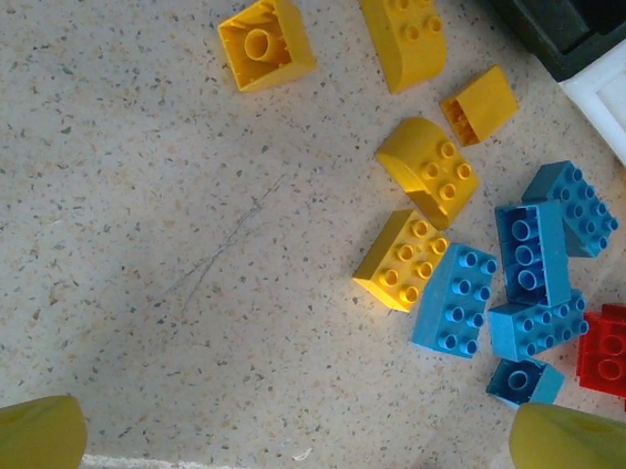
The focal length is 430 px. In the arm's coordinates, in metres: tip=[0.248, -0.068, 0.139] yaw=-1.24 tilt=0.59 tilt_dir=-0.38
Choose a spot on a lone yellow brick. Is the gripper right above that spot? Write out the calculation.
Lone yellow brick: at (263, 42)
Where the gripper would land: (193, 325)
Offset right in the image ≈ 0.029 m
Offset up in the image ≈ 0.134 m
Image right, in the arm's axes = (cos(yaw), sin(yaw)) = (cos(-1.24), sin(-1.24)) = (0.325, -0.946)
Image up, in the arm's axes = (-sin(yaw), cos(yaw)) = (0.946, 0.325)
Move = offset right × image right + offset up × image up = 0.029 × (0.325, -0.946) + 0.134 × (0.946, 0.325) = (0.136, 0.016) m
Target = tip + move = (0.248, -0.068) + (0.136, 0.016) = (0.384, -0.052) m
Distance to move = √(0.136² + 0.016²) = 0.137 m
Lined up (within 0.02 m)? 0.137 ≥ 0.02, so no
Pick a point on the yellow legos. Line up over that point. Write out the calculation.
Yellow legos: at (408, 260)
Where the gripper would land: (193, 325)
Offset right in the image ≈ 0.109 m
Offset up in the image ≈ 0.031 m
Image right, in the arm's axes = (cos(yaw), sin(yaw)) = (cos(-1.24), sin(-1.24)) = (0.325, -0.946)
Image up, in the arm's axes = (-sin(yaw), cos(yaw)) = (0.946, 0.325)
Move = offset right × image right + offset up × image up = 0.109 × (0.325, -0.946) + 0.031 × (0.946, 0.325) = (0.065, -0.093) m
Target = tip + move = (0.248, -0.068) + (0.065, -0.093) = (0.313, -0.161) m
Distance to move = √(0.065² + (-0.093)²) = 0.113 m
Lined up before the move (within 0.02 m)? 0.113 ≥ 0.02, so no
